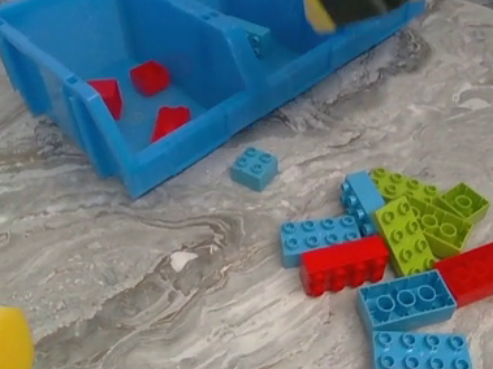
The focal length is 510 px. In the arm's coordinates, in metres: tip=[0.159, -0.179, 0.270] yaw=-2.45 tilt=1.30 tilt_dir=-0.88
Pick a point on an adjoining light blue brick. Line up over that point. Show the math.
Adjoining light blue brick: at (305, 235)
Going straight down, the gripper lands: below the image
Offset right in the image ≈ 0.016 m
Offset up in the image ≈ 0.214 m
Image right, in the arm's axes = (cos(yaw), sin(yaw)) = (cos(-2.45), sin(-2.45)) = (-0.770, -0.638)
Image up, in the arm's axes = (-sin(yaw), cos(yaw)) = (0.638, -0.770)
Move = offset right × image right + offset up × image up = 0.016 × (-0.770, -0.638) + 0.214 × (0.638, -0.770) = (0.124, -0.175) m
Target = tip + move = (0.159, -0.179) + (0.124, -0.175) = (0.283, -0.354) m
Distance to move = √(0.124² + (-0.175)²) = 0.214 m
Already lined up (within 0.02 m)? 0.214 ≥ 0.02, so no
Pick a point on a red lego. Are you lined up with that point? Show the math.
Red lego: at (487, 270)
Going straight down, the gripper lands: below the image
Offset right in the image ≈ 0.153 m
Offset up in the image ≈ 0.180 m
Image right, in the arm's axes = (cos(yaw), sin(yaw)) = (cos(-2.45), sin(-2.45)) = (-0.770, -0.638)
Image up, in the arm's axes = (-sin(yaw), cos(yaw)) = (0.638, -0.770)
Move = offset right × image right + offset up × image up = 0.153 × (-0.770, -0.638) + 0.180 × (0.638, -0.770) = (-0.003, -0.236) m
Target = tip + move = (0.159, -0.179) + (-0.003, -0.236) = (0.156, -0.415) m
Distance to move = √((-0.003)² + (-0.236)²) = 0.236 m
Lined up (within 0.02 m)? 0.236 ≥ 0.02, so no
